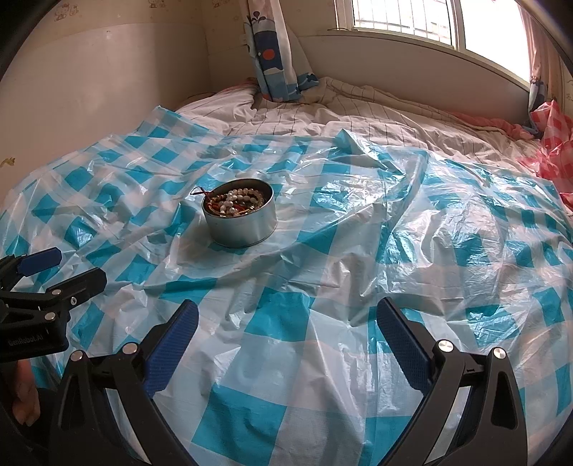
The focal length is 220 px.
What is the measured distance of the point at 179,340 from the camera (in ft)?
0.27

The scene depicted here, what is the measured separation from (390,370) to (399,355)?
3.01 inches

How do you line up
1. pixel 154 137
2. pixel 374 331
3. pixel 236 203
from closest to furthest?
pixel 374 331
pixel 236 203
pixel 154 137

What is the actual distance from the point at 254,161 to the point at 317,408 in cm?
48.4

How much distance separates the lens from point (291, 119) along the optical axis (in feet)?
2.33

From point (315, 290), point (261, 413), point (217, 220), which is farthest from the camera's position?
point (217, 220)

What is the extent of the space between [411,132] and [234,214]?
2.079 feet

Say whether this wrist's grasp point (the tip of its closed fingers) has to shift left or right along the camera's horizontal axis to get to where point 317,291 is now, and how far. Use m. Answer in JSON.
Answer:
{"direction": "right", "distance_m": 0.028}

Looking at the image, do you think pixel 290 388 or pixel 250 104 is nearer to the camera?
pixel 290 388

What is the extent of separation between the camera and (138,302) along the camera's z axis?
198 mm

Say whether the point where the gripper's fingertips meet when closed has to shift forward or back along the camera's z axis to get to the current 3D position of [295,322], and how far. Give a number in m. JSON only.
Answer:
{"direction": "forward", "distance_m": 0.054}

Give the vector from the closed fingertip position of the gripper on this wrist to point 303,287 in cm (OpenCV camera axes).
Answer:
(1.5, 1.1, 8.7)

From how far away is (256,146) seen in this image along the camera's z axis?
54.5 centimetres

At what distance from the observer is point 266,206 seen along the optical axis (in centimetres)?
26.7

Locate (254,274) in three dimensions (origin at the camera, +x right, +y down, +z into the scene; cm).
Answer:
(-3.4, 3.5, 22.5)

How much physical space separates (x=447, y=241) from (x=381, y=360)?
178 mm

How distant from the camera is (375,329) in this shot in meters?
0.18

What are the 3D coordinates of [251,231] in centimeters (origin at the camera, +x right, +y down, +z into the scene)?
(-4.4, -1.1, 26.9)

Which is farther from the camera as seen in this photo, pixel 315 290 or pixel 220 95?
pixel 220 95

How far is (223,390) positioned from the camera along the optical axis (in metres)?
0.13

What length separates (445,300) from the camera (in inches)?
7.12

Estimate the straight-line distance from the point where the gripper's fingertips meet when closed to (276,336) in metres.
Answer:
0.06

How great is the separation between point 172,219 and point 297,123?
545mm

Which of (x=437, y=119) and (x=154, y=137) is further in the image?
(x=437, y=119)

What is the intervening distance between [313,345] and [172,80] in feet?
3.96

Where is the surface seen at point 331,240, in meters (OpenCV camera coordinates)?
(0.050, 0.000, 0.248)

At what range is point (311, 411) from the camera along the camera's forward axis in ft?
0.37
